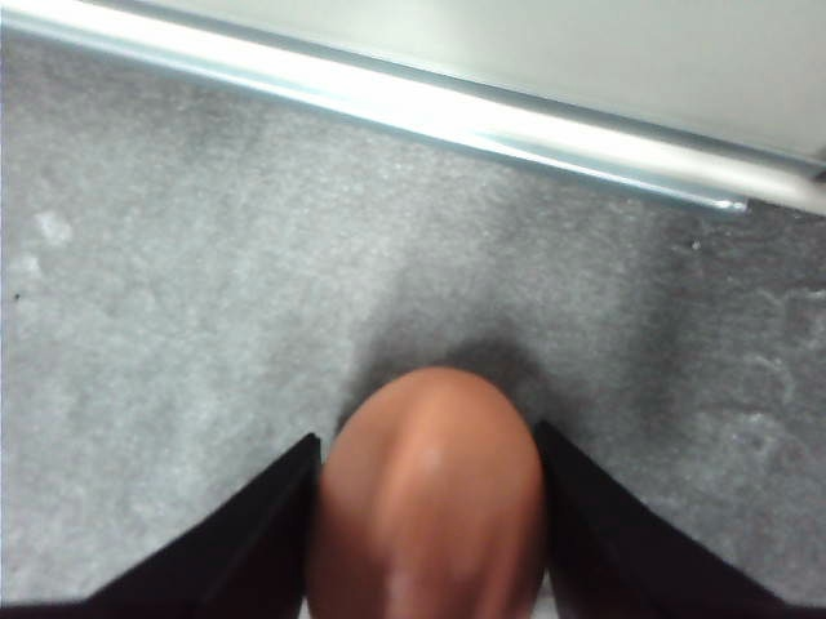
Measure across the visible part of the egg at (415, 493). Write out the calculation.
Actual span ≈ 3.8 cm
Edges: (319, 493), (543, 493)
Span in the image = 543 - 319 = 224 px
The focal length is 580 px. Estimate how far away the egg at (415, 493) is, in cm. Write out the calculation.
Depth = focal length * actual span / span in the image = 580 * 3.8 / 224 = 9.8 cm
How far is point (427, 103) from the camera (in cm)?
11.1
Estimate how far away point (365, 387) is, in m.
0.135
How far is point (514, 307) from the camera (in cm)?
13.4
